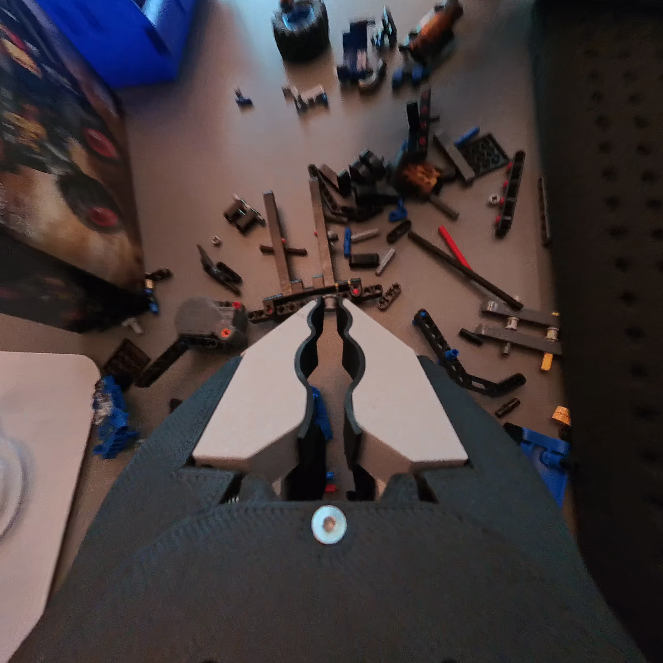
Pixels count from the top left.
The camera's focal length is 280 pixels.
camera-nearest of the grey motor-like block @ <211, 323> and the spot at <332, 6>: The grey motor-like block @ <211, 323>.
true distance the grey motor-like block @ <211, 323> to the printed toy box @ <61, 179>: 14.4 centimetres.
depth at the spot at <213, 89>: 29.9 centimetres.
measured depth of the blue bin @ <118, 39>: 27.3 centimetres.
